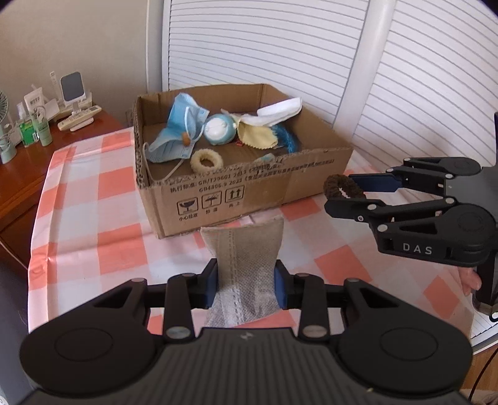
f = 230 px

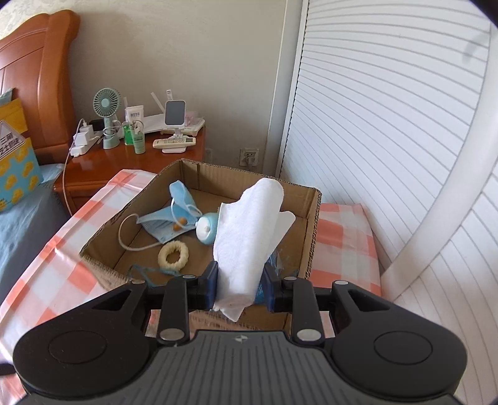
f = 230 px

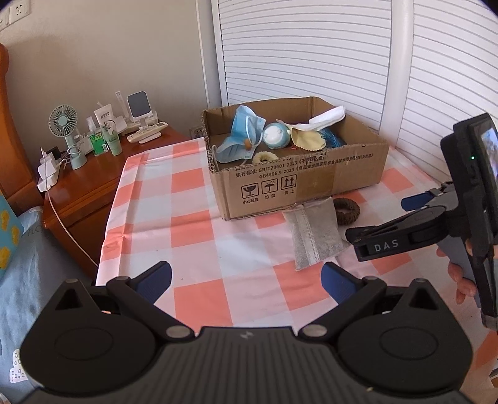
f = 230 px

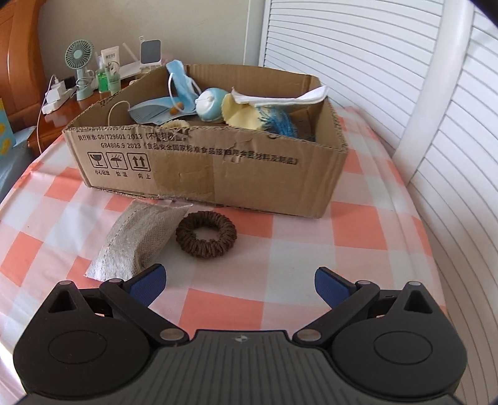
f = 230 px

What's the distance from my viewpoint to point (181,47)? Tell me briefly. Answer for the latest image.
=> About 70.4 cm.
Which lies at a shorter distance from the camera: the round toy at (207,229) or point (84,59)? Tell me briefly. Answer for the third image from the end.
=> the round toy at (207,229)
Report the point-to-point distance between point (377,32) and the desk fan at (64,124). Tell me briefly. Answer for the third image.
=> approx 86.9 cm
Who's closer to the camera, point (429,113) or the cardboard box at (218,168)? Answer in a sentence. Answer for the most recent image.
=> The cardboard box at (218,168) is closer to the camera.
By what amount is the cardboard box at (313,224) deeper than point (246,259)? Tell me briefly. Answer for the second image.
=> 15.6 cm behind.
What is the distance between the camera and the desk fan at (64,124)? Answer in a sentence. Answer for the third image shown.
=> It's 50.1 cm away.
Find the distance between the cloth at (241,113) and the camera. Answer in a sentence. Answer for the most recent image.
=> I'd estimate 25.2 cm.
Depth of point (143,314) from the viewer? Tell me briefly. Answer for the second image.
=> About 7.9 cm.
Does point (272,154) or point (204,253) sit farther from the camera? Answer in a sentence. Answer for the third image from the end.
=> That would be point (272,154).
